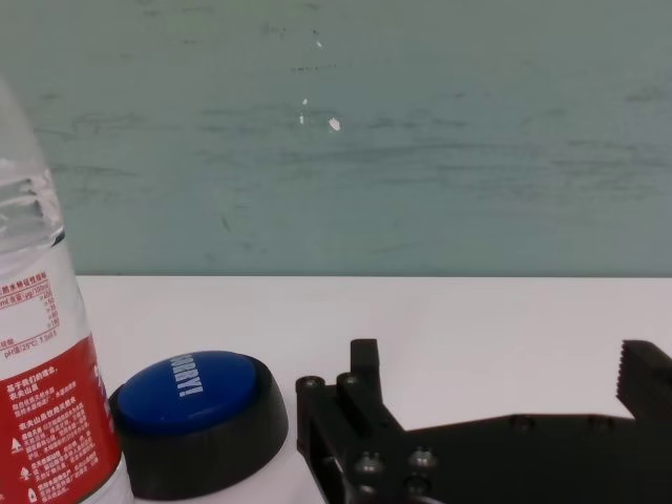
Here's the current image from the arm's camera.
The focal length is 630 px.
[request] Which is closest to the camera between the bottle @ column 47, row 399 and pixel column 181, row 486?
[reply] bottle @ column 47, row 399
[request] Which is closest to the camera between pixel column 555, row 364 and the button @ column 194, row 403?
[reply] button @ column 194, row 403
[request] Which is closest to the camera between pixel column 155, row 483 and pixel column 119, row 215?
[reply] pixel column 155, row 483
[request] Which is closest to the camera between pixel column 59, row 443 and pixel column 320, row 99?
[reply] pixel column 59, row 443
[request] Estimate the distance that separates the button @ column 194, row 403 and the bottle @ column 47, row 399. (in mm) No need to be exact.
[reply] 79
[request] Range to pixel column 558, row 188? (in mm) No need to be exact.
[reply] 456
